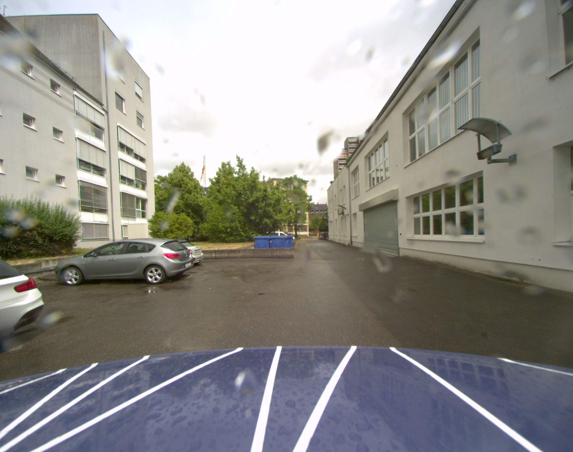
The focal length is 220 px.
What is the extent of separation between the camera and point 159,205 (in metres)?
32.7

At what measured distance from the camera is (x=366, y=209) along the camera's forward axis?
56.0ft

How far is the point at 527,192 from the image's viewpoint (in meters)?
5.54

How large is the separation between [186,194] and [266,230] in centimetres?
1661

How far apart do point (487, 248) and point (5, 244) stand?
54.0 feet

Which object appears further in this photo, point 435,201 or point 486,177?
point 435,201

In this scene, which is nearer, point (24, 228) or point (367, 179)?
point (24, 228)

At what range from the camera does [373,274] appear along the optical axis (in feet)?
26.4

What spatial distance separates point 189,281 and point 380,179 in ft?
45.1

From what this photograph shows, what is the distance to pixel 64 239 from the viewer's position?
918 centimetres

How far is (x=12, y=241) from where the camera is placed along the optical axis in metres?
7.98

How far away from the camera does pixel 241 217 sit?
69.1ft

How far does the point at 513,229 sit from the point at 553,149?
195 centimetres

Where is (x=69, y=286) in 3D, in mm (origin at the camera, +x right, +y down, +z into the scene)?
(-7009, 1954, 6809)

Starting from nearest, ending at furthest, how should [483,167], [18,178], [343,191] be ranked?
1. [483,167]
2. [18,178]
3. [343,191]

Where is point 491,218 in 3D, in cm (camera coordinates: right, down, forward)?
(585, -20, 653)

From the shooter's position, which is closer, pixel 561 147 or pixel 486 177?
pixel 561 147

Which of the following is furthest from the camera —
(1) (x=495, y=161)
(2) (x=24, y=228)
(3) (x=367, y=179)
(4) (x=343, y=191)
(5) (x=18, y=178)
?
(4) (x=343, y=191)

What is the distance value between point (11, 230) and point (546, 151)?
1618cm

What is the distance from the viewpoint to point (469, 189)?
8215 millimetres

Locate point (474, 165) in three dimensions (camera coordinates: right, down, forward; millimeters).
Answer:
(5814, -1868, 7152)

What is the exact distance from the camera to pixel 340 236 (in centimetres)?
2861

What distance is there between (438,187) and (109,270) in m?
12.1
